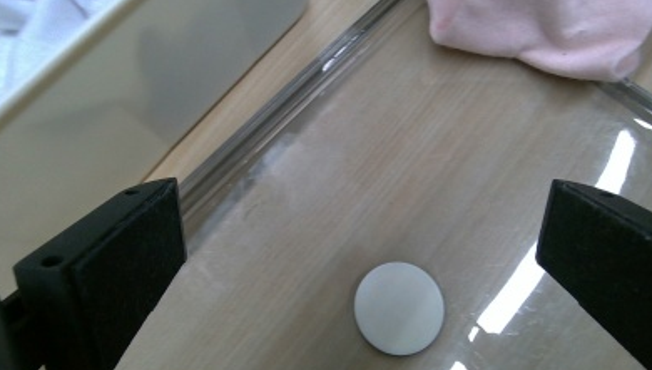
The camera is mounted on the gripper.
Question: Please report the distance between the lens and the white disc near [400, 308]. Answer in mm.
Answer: The camera is separated from the white disc near [400, 308] by 143 millimetres.

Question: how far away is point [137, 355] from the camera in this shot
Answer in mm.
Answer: The range from the camera to point [137, 355] is 148 millimetres.

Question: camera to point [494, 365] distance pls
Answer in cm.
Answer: The range from the camera to point [494, 365] is 13.9 centimetres.

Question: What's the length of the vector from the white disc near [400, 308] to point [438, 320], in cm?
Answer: The vector from the white disc near [400, 308] to point [438, 320] has a length of 1.6 centimetres.

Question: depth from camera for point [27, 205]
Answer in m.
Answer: The estimated depth of point [27, 205] from the camera is 0.120 metres.

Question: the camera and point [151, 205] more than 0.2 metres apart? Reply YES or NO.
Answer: NO

